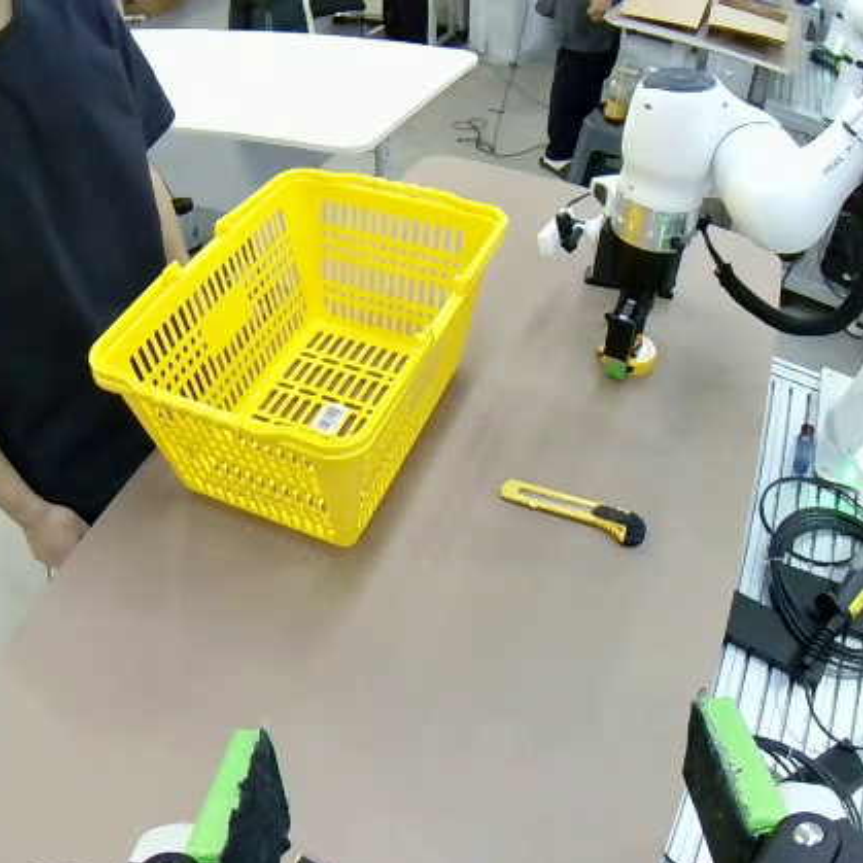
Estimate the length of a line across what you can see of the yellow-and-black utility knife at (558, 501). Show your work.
Physical size ~ 14.1 cm
Edges: (507, 482), (644, 535)
Size in pixels = sqrt((644 - 507)**2 + (535 - 482)**2) = 147 px
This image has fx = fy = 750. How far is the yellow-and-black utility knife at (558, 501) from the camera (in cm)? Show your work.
Depth = focal length * physical size / size in pixels = 750 * 14.1 / 147 = 71.9 cm
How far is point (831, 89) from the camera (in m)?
1.951
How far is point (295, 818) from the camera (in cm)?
53.2
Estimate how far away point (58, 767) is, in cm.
54.4
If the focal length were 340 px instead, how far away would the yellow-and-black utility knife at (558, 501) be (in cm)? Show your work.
Depth = focal length * physical size / size in pixels = 340 * 14.1 / 147 = 32.6 cm
